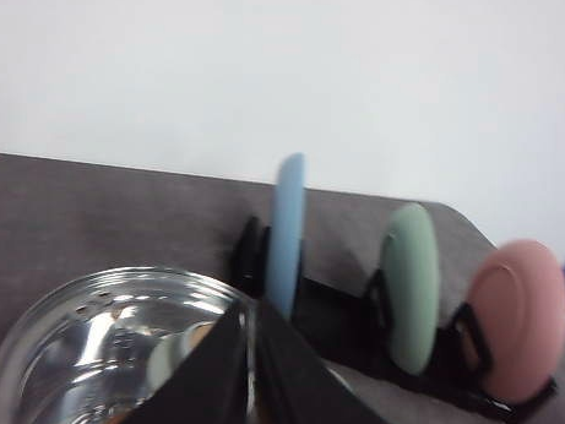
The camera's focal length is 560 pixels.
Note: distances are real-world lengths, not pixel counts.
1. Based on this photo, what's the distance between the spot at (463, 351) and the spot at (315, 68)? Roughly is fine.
Around 451 millimeters.
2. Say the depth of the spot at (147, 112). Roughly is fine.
About 769 millimeters from the camera.
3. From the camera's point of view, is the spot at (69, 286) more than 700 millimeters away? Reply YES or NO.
NO.
